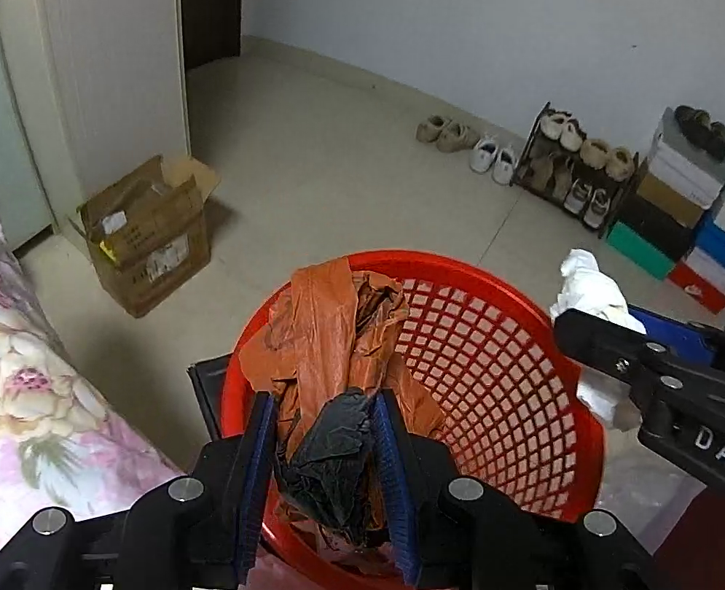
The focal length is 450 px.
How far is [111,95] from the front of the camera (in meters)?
0.755

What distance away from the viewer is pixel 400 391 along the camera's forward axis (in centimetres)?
13.2

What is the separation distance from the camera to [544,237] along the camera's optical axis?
1.425 metres

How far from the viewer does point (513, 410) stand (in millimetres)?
296

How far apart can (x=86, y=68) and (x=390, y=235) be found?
0.915 meters

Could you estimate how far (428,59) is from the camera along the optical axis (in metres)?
1.691

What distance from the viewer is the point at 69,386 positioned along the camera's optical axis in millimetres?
186

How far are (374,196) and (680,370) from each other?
134.3 cm

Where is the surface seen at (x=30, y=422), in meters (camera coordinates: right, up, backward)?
(-0.146, -0.057, -0.154)

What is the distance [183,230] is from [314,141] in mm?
762

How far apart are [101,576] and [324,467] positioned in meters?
0.056

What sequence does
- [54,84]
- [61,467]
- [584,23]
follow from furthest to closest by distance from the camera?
[584,23] → [54,84] → [61,467]

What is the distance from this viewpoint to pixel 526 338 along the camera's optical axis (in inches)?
10.91

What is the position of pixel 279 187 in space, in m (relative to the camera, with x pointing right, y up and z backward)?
(-0.257, 0.336, -1.365)

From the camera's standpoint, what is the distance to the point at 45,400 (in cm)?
16.7

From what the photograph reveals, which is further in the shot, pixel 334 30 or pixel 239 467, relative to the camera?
pixel 334 30

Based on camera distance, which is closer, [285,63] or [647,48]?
[647,48]

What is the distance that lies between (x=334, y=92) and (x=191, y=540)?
2.019m

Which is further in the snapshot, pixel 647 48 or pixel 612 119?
pixel 612 119

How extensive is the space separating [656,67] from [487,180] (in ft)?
2.648

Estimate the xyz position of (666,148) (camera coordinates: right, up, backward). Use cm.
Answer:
(102.4, 48.0, -119.0)

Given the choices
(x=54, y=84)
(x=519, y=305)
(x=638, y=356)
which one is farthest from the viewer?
(x=54, y=84)

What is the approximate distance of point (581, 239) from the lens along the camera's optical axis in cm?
146.1
